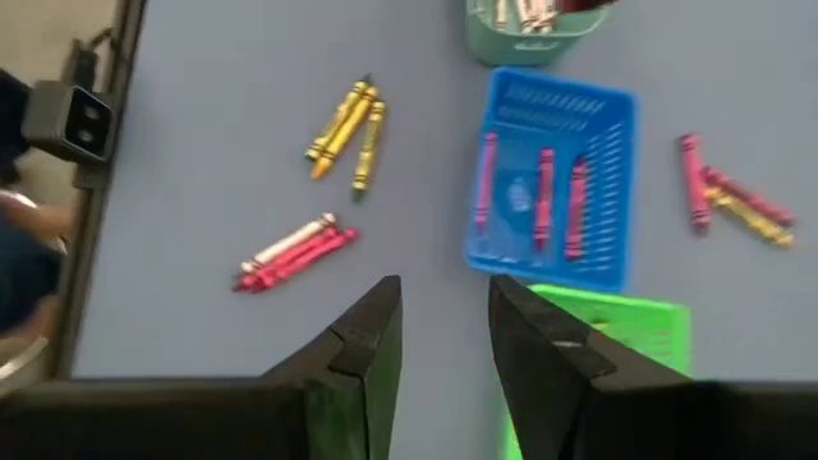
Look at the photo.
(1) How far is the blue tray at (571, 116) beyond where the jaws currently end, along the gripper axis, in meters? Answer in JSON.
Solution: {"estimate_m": 0.254}
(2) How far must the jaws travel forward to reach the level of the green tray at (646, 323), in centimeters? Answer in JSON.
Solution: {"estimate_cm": 16.3}
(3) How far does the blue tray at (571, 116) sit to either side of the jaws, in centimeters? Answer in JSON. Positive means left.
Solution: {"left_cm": -12.5}
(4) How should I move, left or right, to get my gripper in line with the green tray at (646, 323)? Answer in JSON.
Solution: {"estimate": "right"}
